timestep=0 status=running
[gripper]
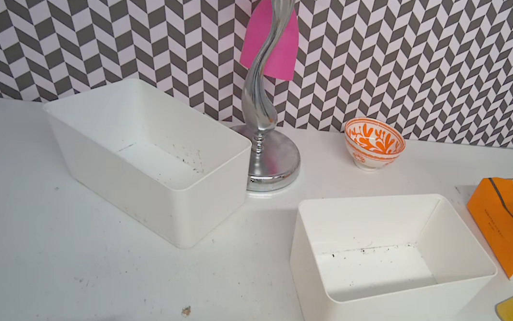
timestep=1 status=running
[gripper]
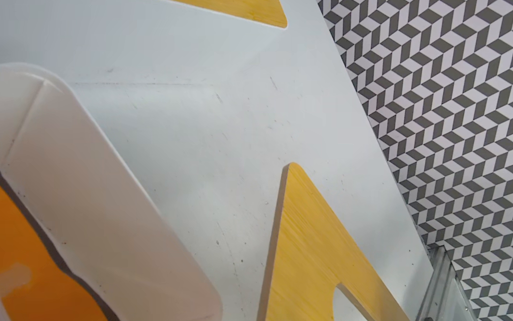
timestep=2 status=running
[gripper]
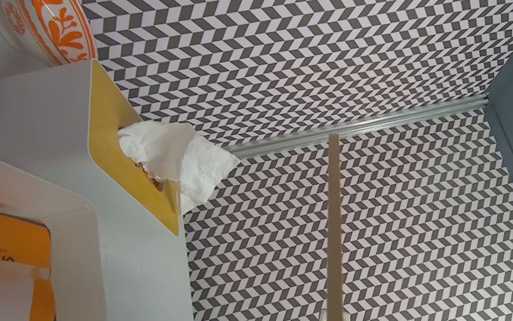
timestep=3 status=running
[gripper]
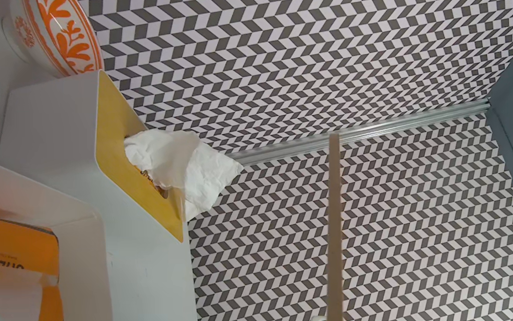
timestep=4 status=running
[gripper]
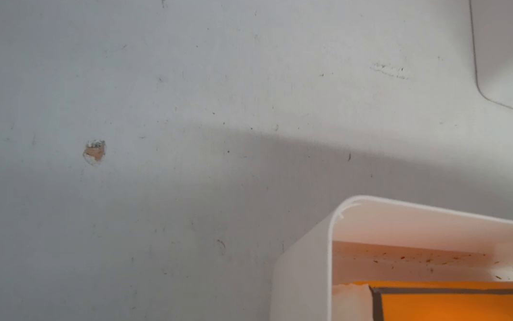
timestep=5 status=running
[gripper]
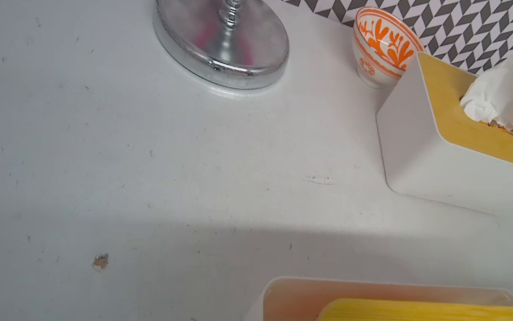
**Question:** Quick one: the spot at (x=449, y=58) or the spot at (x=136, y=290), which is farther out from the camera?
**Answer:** spot at (x=449, y=58)

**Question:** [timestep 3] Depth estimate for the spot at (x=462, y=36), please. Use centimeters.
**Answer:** 73.0

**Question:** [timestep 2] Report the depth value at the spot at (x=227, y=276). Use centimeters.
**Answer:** 85.6

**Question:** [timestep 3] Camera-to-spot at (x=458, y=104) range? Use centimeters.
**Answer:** 98.9

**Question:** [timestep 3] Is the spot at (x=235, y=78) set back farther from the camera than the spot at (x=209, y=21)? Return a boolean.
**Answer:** true

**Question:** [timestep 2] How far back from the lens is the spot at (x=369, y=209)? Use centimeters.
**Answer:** 87.1

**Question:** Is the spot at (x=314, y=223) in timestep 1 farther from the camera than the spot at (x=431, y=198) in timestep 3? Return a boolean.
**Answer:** false

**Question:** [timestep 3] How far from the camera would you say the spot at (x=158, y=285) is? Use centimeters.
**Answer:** 64.6

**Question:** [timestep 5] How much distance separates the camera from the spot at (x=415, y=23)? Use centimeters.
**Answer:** 53.7

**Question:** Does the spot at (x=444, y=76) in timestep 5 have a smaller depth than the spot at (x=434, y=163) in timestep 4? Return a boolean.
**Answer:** false

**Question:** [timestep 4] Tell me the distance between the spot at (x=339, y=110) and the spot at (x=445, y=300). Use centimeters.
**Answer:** 14.7

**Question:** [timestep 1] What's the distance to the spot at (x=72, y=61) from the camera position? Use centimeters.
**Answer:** 23.5

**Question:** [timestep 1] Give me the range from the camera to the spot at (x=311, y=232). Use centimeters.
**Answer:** 15.2

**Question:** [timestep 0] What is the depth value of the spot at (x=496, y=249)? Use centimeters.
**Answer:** 44.4

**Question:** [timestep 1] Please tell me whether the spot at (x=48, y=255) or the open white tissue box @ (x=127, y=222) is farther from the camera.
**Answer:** open white tissue box @ (x=127, y=222)

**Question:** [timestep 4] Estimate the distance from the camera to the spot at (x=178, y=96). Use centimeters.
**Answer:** 21.4

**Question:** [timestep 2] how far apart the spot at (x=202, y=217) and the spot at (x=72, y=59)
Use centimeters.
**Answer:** 53.1

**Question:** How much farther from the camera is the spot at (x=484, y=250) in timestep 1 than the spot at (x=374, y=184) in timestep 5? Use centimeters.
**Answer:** 20.5

